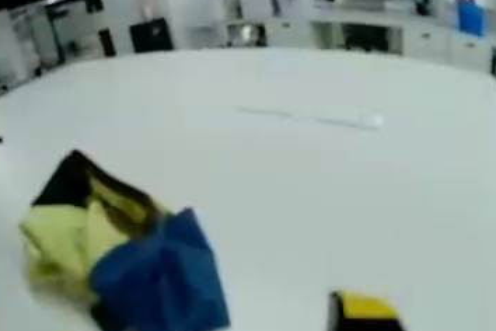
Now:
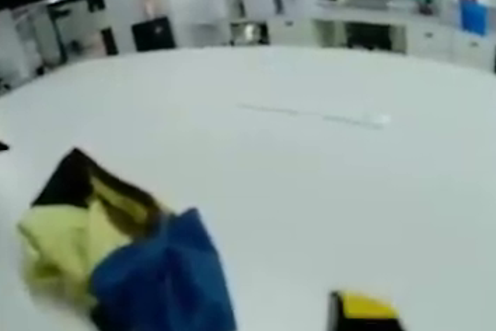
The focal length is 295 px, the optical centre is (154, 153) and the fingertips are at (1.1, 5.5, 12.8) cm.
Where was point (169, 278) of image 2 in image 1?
[164, 277]
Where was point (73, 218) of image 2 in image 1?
[73, 217]
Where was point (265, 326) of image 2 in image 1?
[260, 322]
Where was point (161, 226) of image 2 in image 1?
[158, 225]
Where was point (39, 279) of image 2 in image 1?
[41, 277]
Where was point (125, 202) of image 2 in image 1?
[124, 203]
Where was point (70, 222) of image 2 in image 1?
[70, 221]
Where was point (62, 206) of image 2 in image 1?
[62, 206]
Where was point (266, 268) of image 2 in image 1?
[260, 267]
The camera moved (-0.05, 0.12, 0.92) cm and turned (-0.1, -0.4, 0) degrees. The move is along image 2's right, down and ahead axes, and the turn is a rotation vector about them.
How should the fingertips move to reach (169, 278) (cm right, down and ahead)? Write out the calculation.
Same point in image 1: (164, 277)
Lens distortion: small
Without the rotation = (164, 277) rotated by (0.1, 0.4, 0) degrees = (166, 276)
Shift in x = 166 − 169 = -3 px, too small to triangulate
Depth by eye ≈ 20.2 cm
Right of the camera ≈ 1.1 cm
Down from the camera ≈ 9.2 cm
Offset = (right, down, depth) − fingertips = (1.1, 9.2, 20.2) − (1.1, 5.5, 12.8) = (0.0, 3.7, 7.4) cm
Between the fingers? no
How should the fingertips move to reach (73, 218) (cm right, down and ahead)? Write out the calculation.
Same point in image 1: (73, 217)
Lens distortion: small
Without the rotation = (73, 217) rotated by (0.1, 0.4, 0) degrees = (75, 216)
Shift in x = 75 − 73 = 2 px, too small to triangulate
Depth by eye ≈ 27.4 cm
Right of the camera ≈ -7.8 cm
Down from the camera ≈ 6.2 cm
Offset = (right, down, depth) − fingertips = (-7.8, 6.2, 27.4) − (1.1, 5.5, 12.8) = (-8.9, 0.7, 14.6) cm
Between the fingers? no
